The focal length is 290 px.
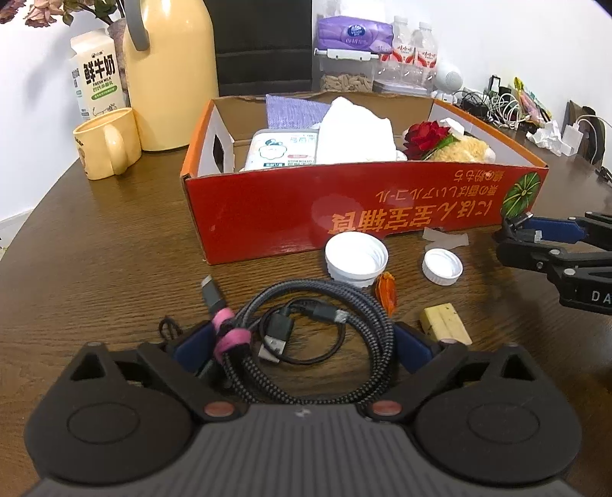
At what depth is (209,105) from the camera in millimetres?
274

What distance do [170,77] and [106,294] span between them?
11.55 inches

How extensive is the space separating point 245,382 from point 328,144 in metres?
0.168

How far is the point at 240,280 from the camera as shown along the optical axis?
18.8 cm

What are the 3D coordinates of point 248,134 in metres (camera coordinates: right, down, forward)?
(-0.075, -0.161, 0.350)

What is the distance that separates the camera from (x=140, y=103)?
12.21 inches

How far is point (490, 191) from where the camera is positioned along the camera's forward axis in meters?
0.202

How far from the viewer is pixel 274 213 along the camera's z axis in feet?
0.575

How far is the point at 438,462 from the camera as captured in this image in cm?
4.0

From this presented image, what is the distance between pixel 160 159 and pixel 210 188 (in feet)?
0.844

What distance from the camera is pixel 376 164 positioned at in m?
0.163

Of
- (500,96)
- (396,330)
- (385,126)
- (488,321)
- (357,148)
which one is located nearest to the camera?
(396,330)

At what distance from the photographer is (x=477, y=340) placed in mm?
152

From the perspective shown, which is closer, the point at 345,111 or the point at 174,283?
the point at 174,283

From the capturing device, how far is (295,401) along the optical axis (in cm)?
11.3

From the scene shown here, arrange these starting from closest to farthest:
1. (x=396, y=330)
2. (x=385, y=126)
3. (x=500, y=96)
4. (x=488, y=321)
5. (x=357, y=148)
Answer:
(x=396, y=330)
(x=488, y=321)
(x=357, y=148)
(x=385, y=126)
(x=500, y=96)

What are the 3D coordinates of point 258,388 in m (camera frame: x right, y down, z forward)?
(-0.021, 0.060, 0.119)

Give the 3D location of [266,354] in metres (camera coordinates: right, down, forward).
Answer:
(-0.020, 0.053, 0.145)

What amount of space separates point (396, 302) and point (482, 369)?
0.092 meters

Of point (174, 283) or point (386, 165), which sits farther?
point (174, 283)

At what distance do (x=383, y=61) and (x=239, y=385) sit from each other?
652mm

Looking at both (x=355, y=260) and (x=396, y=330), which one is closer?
(x=396, y=330)

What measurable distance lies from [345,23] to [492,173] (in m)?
0.398
